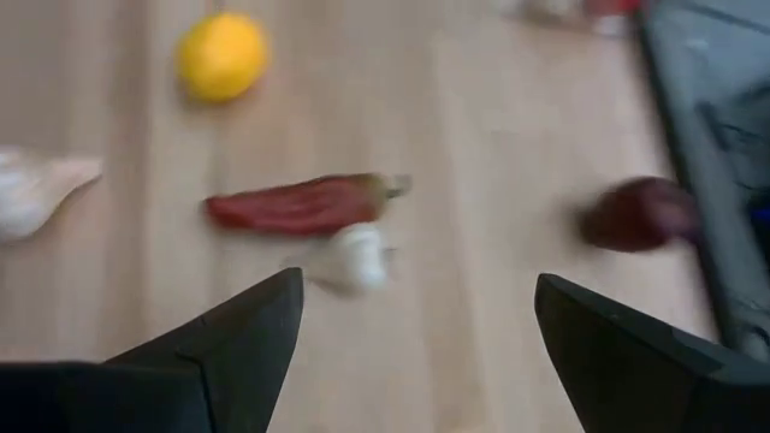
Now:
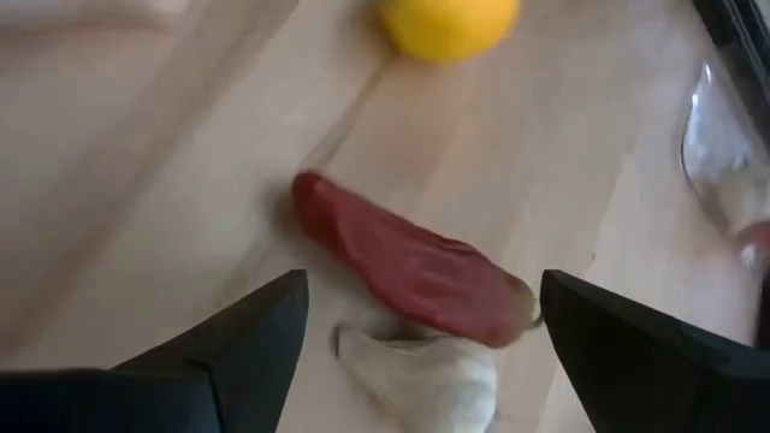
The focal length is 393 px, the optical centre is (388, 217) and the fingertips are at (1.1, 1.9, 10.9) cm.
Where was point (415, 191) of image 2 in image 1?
[285, 167]
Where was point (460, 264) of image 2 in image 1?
[319, 190]
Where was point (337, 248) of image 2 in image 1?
[250, 225]
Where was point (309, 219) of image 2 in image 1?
[225, 220]
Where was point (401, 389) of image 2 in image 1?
[330, 267]
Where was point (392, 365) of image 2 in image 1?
[321, 259]
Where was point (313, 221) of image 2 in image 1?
[227, 220]
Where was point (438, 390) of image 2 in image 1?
[343, 256]
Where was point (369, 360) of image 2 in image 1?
[309, 264]
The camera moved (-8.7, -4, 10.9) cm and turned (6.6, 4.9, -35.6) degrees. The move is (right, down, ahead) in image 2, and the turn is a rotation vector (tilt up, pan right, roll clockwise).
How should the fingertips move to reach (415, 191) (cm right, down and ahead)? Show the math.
In image 1: (285, 167)
Lens distortion: small
Without the rotation = (285, 167) rotated by (-6.6, -4.9, 35.6) degrees = (288, 148)
Disparity in x = 288 - 415 = -127 px
Pixels from centre = 288 - 388 = -100 px
Depth = (focal length · move right - pixels from centre · move ahead) / disparity = (393 · (-8.7) - (-100) · 10.9) / (-127) = (-3419.1 - (-1090)) / (-127) = -2329.1 / (-127) = 18.3 cm
Right of the camera = (x - centre x) · depth / focal length = (415 - 388) · 18.3 / 393 = 1.3 cm
Down from the camera = (y - centre y) · depth / focal length = (191 - 217) · 18.3 / 393 = -1.2 cm
Offset = (right, down, depth) - fingertips = (1.3, -1.2, 18.3) - (1.1, 1.9, 10.9) = (0.2, -3.1, 7.4) cm
Between the fingers? no
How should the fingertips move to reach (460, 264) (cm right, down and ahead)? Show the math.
In image 1: (319, 190)
Lens distortion: small
Without the rotation = (319, 190) rotated by (-6.6, -4.9, 35.6) degrees = (302, 187)
Disparity in x = 302 - 460 = -158 px
Pixels from centre = 302 - 388 = -86 px
Depth = (focal length · move right - pixels from centre · move ahead) / disparity = (393 · (-8.7) - (-86) · 10.9) / (-158) = (-3419.1 - (-937.4)) / (-158) = -2481.7 / (-158) = 15.7 cm
Right of the camera = (x - centre x) · depth / focal length = (460 - 388) · 15.7 / 393 = 2.9 cm
Down from the camera = (y - centre y) · depth / focal length = (264 - 217) · 15.7 / 393 = 1.9 cm
Offset = (right, down, depth) - fingertips = (2.9, 1.9, 15.7) - (1.1, 1.9, 10.9) = (1.8, 0.0, 4.8) cm
Between the fingers? no
